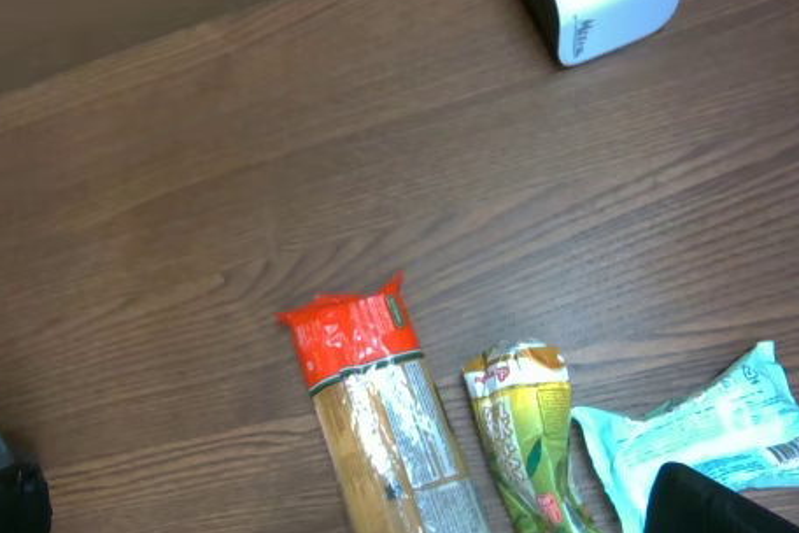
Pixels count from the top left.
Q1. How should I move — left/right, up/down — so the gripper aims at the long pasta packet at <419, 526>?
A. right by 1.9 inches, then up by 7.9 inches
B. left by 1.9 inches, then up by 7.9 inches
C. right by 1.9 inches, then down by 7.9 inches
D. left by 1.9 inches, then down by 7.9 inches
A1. C

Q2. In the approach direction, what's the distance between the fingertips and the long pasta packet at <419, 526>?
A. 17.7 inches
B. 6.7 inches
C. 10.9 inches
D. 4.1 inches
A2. B

